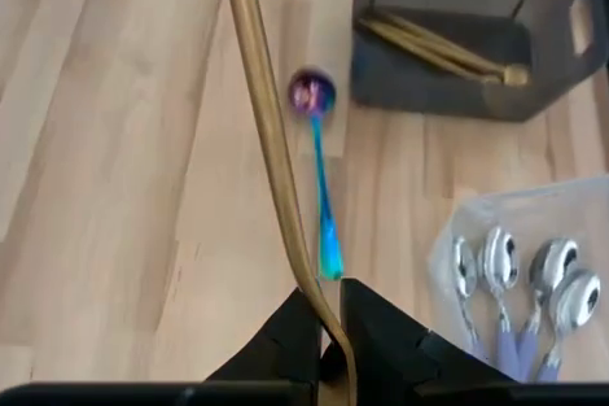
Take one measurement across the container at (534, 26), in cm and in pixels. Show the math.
Real size: about 19.5 cm
Edges: (353, 53), (608, 53)
Size in the image = 608 - 353 = 255 px
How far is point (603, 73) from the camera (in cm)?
40.8
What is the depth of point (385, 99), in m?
0.38
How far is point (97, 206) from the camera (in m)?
0.35
